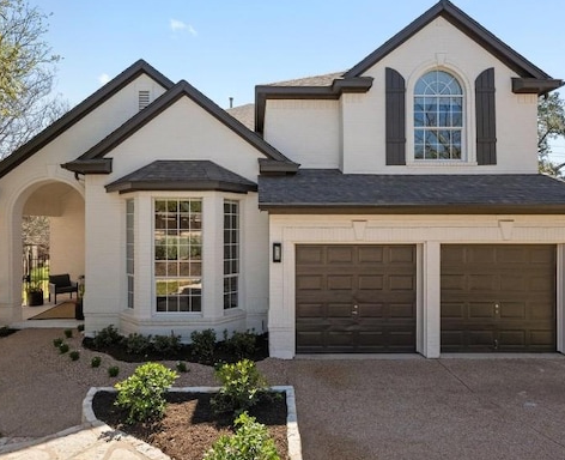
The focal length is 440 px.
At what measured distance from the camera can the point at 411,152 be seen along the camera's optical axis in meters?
11.4

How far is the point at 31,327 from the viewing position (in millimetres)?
12395

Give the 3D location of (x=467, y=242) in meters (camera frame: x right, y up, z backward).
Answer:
(4.18, -0.28, -9.80)

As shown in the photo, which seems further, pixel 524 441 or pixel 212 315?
pixel 212 315

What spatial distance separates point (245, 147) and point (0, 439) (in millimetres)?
7534

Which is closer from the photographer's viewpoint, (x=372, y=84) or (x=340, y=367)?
(x=340, y=367)

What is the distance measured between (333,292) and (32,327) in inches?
335

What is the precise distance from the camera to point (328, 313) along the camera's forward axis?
10.00 metres

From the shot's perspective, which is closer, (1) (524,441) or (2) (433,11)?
(1) (524,441)

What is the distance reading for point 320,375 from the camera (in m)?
8.50

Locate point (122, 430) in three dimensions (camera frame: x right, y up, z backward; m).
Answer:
(-2.05, -2.58, -5.74)

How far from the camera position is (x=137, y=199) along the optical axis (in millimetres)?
10206

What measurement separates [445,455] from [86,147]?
11.3 metres

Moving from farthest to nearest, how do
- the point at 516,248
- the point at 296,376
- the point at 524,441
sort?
1. the point at 516,248
2. the point at 296,376
3. the point at 524,441

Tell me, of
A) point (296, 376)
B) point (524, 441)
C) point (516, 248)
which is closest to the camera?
point (524, 441)

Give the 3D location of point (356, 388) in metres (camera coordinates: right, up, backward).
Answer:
(1.32, -2.83, -7.81)

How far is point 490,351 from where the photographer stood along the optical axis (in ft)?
32.5

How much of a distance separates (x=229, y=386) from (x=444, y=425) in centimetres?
319

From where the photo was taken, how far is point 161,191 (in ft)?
33.1

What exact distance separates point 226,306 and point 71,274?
31.2 ft

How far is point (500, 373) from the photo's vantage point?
8.65m

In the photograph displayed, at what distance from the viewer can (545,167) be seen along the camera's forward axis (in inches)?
875

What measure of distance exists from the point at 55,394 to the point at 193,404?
2910mm
